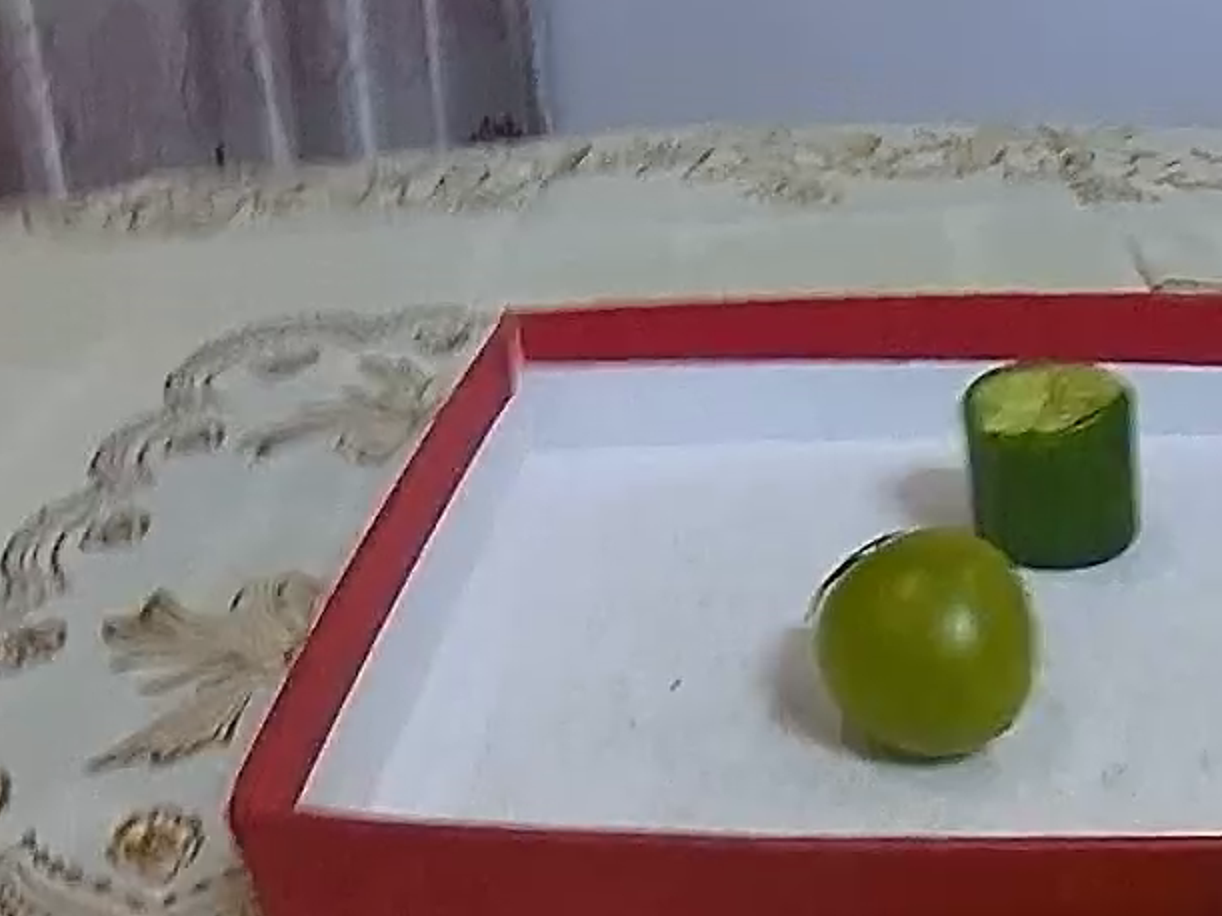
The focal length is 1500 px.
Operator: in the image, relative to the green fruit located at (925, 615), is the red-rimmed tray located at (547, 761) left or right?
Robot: left
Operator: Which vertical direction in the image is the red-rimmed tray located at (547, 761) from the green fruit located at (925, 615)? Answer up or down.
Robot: down
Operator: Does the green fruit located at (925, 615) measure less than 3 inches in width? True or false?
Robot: True
